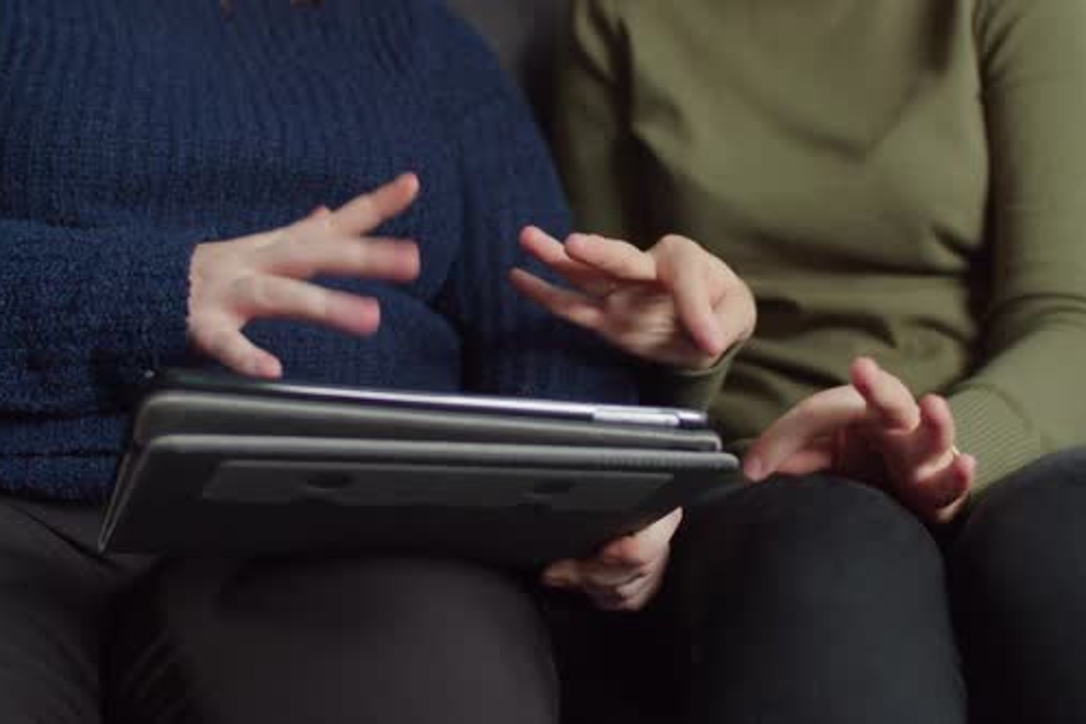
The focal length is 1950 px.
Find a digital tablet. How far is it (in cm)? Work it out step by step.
Position in the image: (397, 472)
Endpoints: (118, 476), (738, 472)
Size in the image = sqrt((738 - 118)**2 + (476 - 472)**2) = 620 px
True size ~ 26.0 cm
Depth = focal length * true size / size in the image = 1950 * 26.0 / 620 = 81.8 cm
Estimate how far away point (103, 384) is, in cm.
98.7
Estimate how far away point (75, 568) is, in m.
0.998
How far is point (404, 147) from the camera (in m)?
1.160
